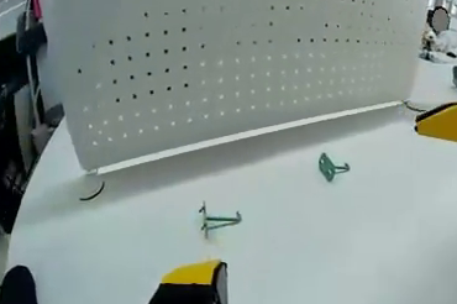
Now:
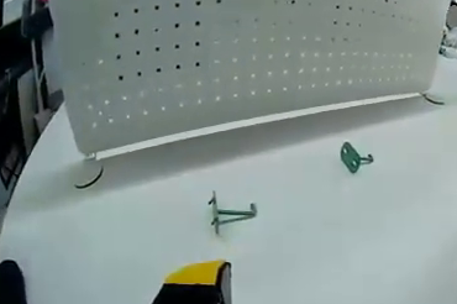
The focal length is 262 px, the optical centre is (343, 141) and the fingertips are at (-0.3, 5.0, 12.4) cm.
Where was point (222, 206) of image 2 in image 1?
[210, 213]
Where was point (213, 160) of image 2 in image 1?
[202, 173]
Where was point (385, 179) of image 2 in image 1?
[366, 186]
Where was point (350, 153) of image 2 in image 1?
[326, 163]
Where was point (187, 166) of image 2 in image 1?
[179, 179]
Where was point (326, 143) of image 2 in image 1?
[307, 154]
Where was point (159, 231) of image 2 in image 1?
[156, 238]
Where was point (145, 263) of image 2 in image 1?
[144, 269]
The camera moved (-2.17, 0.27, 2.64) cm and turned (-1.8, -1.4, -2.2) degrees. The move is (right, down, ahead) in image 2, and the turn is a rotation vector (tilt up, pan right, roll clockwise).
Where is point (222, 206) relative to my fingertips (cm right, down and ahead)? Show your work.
In image 1: (210, 213)
Lens distortion: too large to triangulate
Depth by eye ≈ 23.0 cm
Right of the camera ≈ -11.8 cm
Down from the camera ≈ 6.3 cm
From the fingertips = (right, down, depth) − fingertips = (-11.8, 6.3, 23.0) − (-0.3, 5.0, 12.4) = (-11.5, 1.3, 10.6) cm
If I closed now, would that point be between the fingertips? no
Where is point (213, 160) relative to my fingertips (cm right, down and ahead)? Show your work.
In image 1: (202, 173)
Lens distortion: too large to triangulate
Depth by eye ≈ 28.7 cm
Right of the camera ≈ -15.7 cm
Down from the camera ≈ 2.3 cm
From the fingertips = (right, down, depth) − fingertips = (-15.7, 2.3, 28.7) − (-0.3, 5.0, 12.4) = (-15.4, -2.7, 16.3) cm
If I closed now, would that point be between the fingertips? no
